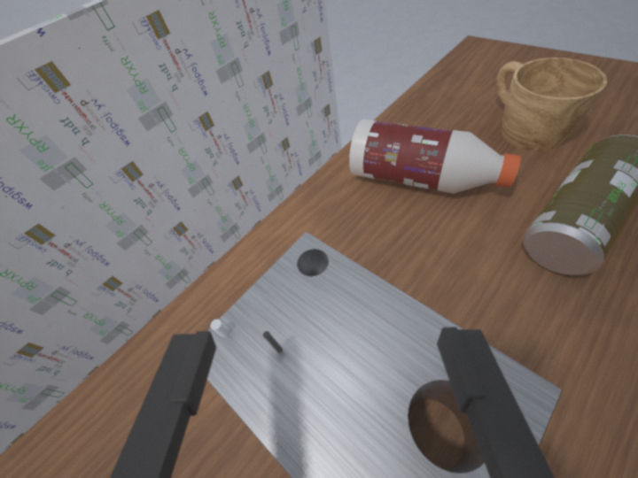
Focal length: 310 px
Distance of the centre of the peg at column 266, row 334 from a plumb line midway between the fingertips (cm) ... 4.0
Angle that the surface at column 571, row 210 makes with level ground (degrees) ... 21
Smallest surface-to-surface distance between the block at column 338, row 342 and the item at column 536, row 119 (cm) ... 24.8
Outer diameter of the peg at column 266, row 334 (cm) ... 0.4
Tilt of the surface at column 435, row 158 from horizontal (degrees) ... 48
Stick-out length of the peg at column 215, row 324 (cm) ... 1.4
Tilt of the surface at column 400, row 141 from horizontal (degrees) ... 26
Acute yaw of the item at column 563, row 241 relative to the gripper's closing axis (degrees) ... 45
